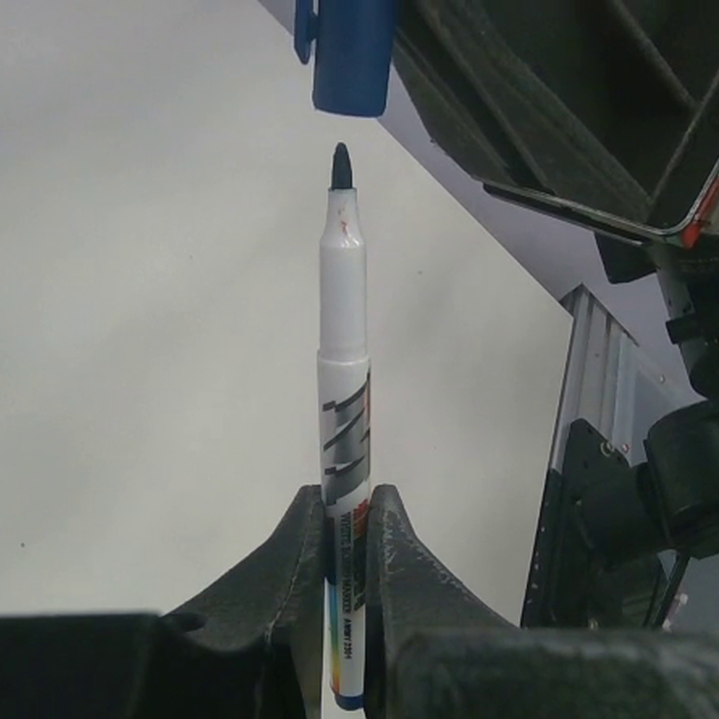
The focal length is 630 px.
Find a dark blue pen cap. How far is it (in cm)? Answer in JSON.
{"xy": [351, 33], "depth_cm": 8.5}
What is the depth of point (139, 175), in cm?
37.0
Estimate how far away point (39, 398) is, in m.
0.275
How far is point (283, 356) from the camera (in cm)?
37.6
